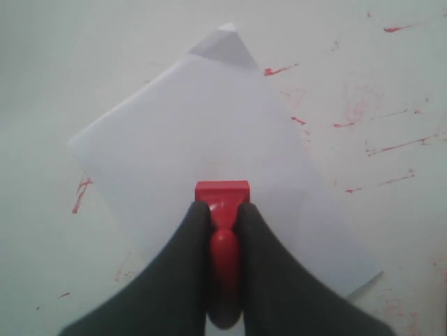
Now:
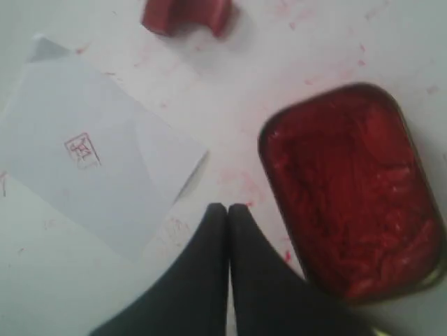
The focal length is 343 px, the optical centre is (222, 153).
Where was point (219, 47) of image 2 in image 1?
out of view
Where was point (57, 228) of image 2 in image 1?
hidden
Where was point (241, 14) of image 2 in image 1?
out of view
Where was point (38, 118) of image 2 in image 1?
[177, 135]
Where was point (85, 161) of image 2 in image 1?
hidden
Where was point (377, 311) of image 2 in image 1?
out of view
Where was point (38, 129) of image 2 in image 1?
[172, 148]
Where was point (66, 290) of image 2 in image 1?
out of view
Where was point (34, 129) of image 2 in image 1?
[166, 147]
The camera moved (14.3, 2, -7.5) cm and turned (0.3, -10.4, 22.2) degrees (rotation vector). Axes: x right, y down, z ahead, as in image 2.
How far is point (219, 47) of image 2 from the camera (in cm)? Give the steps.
In image 1: out of view, so can't triangulate
Estimated depth ≈ 22.7 cm
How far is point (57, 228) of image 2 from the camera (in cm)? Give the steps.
In image 1: hidden, so can't triangulate
Estimated depth ≈ 26.1 cm
